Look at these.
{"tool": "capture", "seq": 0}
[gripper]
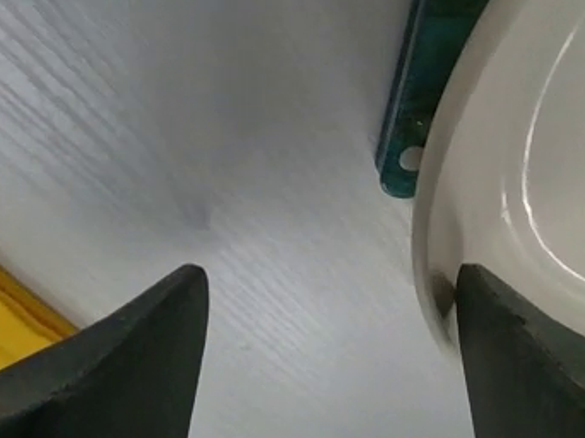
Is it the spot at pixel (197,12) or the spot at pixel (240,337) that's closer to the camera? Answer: The spot at pixel (197,12).
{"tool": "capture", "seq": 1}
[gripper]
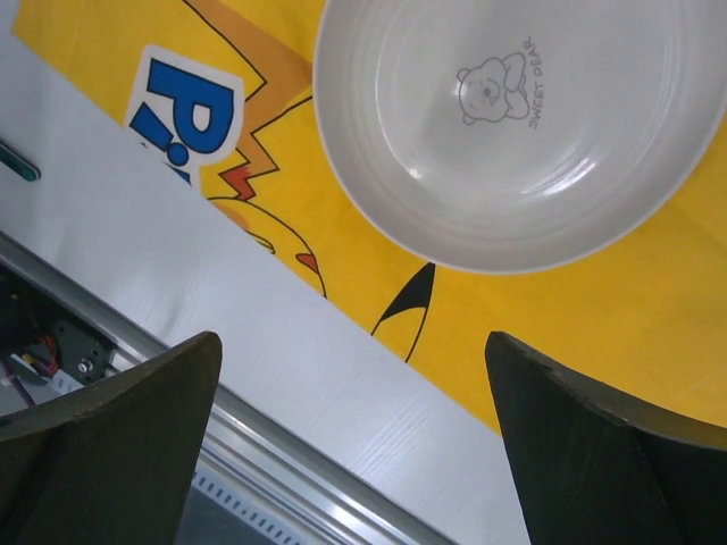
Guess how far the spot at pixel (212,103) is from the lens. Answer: 29.6 cm.
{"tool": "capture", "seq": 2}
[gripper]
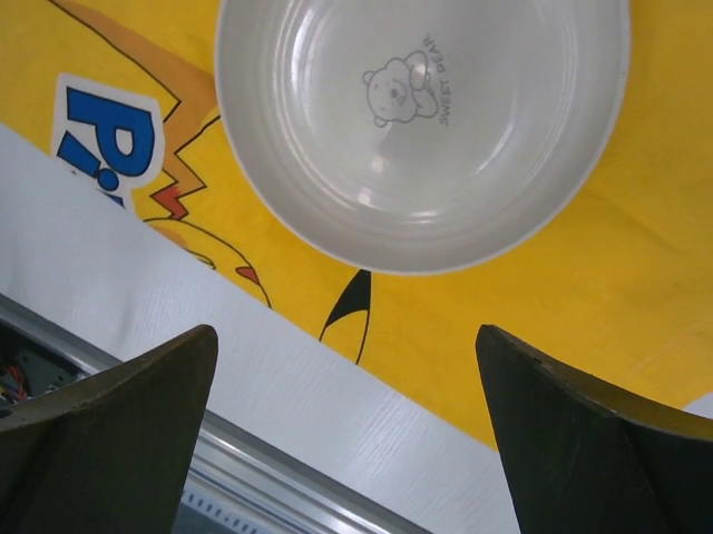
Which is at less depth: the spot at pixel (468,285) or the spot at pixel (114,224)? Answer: The spot at pixel (468,285).
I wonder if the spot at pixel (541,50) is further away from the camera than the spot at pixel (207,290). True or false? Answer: False.
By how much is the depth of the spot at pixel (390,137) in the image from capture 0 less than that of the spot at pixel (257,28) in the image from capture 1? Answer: 13.3 cm.
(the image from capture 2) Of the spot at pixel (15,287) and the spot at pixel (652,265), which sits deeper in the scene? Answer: The spot at pixel (15,287).
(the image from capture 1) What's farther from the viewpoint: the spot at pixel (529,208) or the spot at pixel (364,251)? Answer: The spot at pixel (364,251).
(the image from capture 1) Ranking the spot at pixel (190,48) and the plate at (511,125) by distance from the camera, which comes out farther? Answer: The spot at pixel (190,48).
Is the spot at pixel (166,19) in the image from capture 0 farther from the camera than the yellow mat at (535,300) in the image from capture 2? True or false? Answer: False.
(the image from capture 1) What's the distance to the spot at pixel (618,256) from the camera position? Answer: 25.9 cm.
